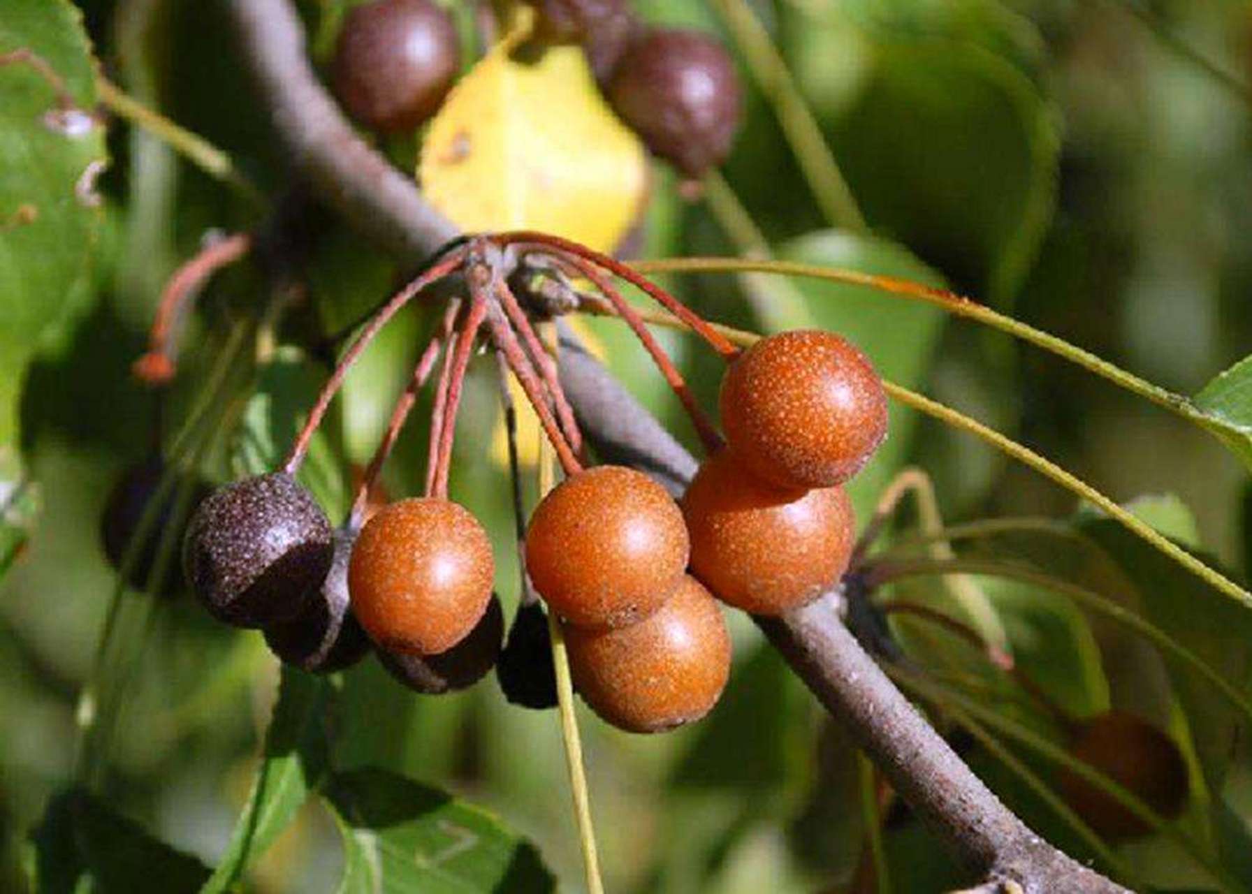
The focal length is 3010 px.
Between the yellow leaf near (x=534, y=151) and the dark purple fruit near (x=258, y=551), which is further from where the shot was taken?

The yellow leaf is further away.

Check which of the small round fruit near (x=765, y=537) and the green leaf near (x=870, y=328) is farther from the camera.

It would be the green leaf.

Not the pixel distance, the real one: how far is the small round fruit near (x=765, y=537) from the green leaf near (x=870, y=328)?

They're about 9 centimeters apart.

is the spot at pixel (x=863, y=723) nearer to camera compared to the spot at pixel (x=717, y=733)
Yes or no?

yes

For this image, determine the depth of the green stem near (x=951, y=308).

Roughly 19 centimeters.

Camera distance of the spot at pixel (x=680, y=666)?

The spot at pixel (x=680, y=666) sits about 18 centimeters away.

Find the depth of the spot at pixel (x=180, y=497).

I'd estimate 23 centimeters.

